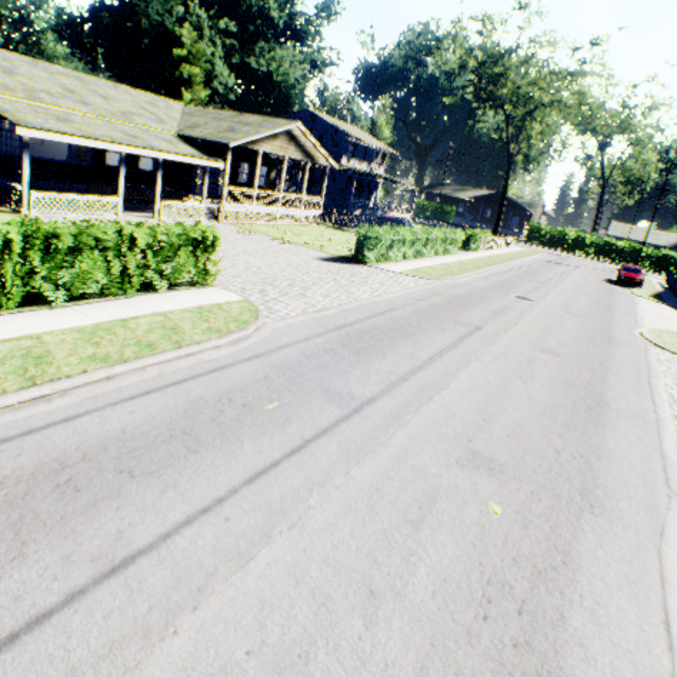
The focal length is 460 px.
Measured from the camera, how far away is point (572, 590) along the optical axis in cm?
537

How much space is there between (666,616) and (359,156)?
51014 millimetres

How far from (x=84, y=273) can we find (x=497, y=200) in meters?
72.5

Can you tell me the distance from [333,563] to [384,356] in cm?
646

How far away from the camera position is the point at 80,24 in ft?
177

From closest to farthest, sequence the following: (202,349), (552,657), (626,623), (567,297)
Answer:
(552,657), (626,623), (202,349), (567,297)

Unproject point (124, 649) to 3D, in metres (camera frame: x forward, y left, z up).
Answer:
(4.09, 1.71, -2.50)

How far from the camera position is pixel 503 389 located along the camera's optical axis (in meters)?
10.6

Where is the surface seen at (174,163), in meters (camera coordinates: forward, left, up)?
(28.75, 10.23, 11.13)

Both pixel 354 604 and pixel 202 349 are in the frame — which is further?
pixel 202 349

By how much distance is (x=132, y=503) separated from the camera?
18.2ft

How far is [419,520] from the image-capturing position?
19.8 feet

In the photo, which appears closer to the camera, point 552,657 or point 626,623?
point 552,657

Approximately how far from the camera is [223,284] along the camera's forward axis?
577 inches

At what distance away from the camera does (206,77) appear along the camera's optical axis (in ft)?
173

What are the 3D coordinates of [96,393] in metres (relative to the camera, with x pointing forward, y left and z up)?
(7.62, 3.79, -0.83)

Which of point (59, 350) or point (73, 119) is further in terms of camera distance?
point (73, 119)

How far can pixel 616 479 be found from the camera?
7.71 metres

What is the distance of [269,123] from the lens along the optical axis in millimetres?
28334

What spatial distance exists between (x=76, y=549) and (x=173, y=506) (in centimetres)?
100

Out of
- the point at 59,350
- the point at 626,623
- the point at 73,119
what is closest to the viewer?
the point at 626,623

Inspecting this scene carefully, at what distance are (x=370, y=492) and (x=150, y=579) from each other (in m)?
2.80

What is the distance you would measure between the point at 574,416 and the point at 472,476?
4132 millimetres
